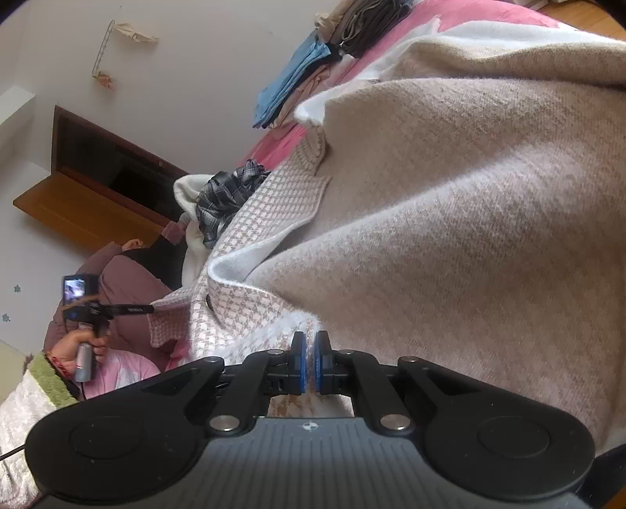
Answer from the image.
What distance separates the spot at pixel (196, 138) from the camera? 166.1cm
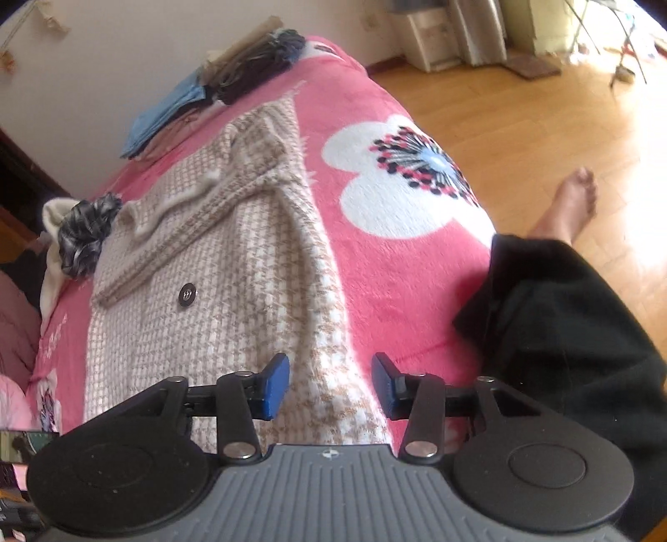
What distance separates the spot at pixel (279, 67) from the camera? 60.1cm
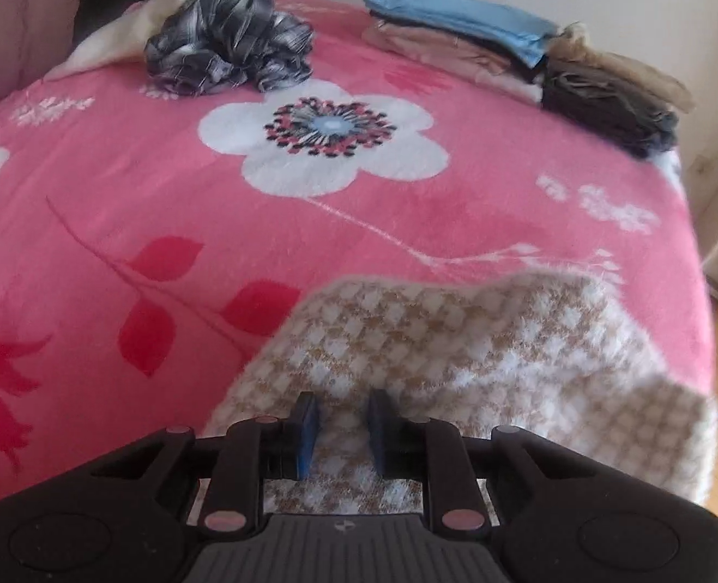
What distance separates the spot at pixel (488, 198) from the camera? 34.9cm
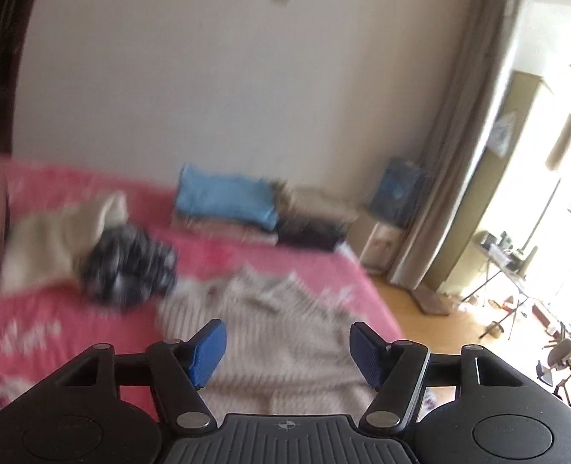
What distance separates the spot at pixel (449, 53) from the camera? 158.4cm
